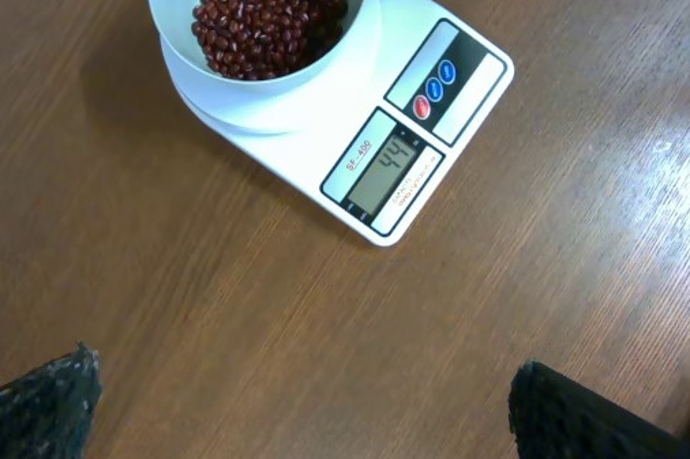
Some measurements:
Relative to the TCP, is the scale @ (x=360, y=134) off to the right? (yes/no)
Yes.

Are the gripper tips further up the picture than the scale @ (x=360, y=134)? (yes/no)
No.

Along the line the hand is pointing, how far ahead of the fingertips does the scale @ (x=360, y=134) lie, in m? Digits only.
0.215

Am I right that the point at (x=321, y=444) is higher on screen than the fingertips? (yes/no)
No.

